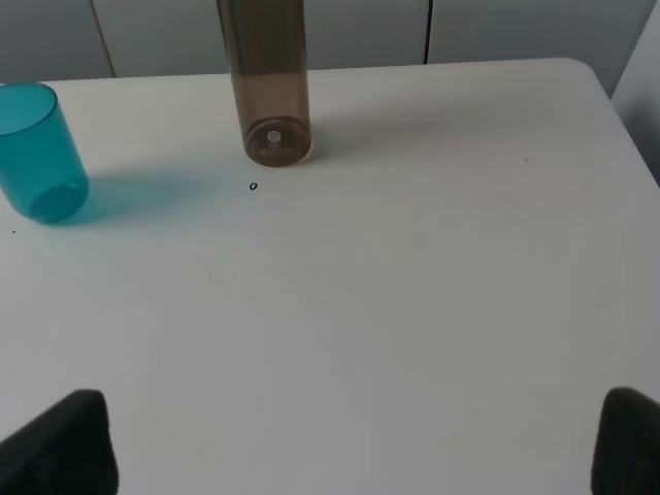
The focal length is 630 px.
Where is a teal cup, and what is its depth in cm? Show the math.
Position in the image: (37, 152)
Edge pixels: (44, 85), (44, 222)
Span in the image = 222 - 85 = 137 px
Physical span ≈ 10.8 cm
Distance = focal length · physical span / span in the image = 630 · 10.8 / 137 = 49.7 cm
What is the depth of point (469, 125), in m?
0.604
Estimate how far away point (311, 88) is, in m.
0.646
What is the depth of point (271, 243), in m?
0.499
